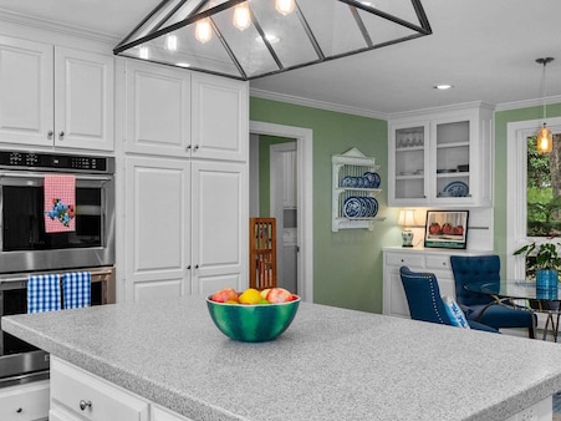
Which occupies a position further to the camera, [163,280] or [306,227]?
[306,227]

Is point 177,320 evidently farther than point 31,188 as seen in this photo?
No

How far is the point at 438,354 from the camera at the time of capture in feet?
5.54

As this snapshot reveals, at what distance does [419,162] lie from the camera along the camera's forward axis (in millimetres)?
6623

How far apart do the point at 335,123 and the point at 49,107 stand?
3.41 meters

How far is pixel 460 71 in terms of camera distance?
470cm

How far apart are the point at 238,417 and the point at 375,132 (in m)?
5.81

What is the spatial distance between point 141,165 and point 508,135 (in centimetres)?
405

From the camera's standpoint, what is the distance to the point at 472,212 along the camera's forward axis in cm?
639

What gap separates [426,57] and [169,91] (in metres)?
1.87

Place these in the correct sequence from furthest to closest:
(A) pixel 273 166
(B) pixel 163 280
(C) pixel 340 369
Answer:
(A) pixel 273 166 > (B) pixel 163 280 > (C) pixel 340 369

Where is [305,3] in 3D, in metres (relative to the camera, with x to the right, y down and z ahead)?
(0.07, -0.59, 1.66)

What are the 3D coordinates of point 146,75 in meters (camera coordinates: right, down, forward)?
(-0.88, -0.88, 3.86)

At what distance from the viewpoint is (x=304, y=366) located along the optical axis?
1560 mm

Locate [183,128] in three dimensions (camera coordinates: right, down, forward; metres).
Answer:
(-0.66, -0.56, 4.04)

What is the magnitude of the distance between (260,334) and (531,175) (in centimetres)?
506

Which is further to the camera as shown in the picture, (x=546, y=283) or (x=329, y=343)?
(x=546, y=283)

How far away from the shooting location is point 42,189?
3.45m

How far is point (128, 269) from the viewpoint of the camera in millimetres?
3797

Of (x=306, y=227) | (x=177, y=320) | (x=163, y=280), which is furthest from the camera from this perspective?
(x=306, y=227)

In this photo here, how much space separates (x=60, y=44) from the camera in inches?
139

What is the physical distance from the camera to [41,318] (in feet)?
7.61

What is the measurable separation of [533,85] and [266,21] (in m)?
4.08
